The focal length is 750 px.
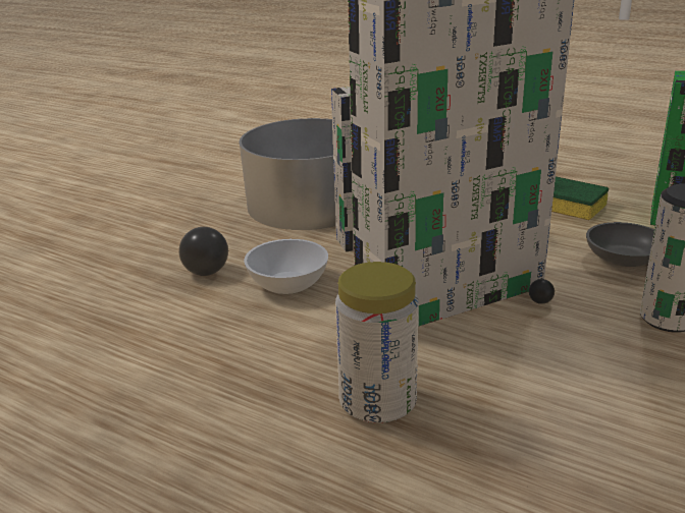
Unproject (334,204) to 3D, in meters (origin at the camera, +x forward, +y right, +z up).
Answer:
(0.948, -0.010, 0.066)

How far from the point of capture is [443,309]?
754 mm

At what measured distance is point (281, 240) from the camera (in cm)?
85.1

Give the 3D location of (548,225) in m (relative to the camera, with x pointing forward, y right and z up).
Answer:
(0.774, 0.210, 0.032)

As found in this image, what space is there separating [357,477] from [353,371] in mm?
82

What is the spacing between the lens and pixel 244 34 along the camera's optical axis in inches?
83.53

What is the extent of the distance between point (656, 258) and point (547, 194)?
118 mm

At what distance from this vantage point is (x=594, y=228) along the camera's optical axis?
879 millimetres

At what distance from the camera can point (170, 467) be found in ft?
1.899

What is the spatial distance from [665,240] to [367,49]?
1.053 feet

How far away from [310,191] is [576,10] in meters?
1.656

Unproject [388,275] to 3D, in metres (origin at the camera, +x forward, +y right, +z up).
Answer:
(0.592, 0.036, -0.015)

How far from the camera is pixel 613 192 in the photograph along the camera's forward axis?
40.60 inches

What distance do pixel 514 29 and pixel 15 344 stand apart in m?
0.556

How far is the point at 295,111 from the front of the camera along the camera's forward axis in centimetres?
142.5

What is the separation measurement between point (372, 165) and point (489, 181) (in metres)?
0.121

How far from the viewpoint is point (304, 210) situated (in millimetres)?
941

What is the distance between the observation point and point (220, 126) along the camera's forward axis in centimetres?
135.4
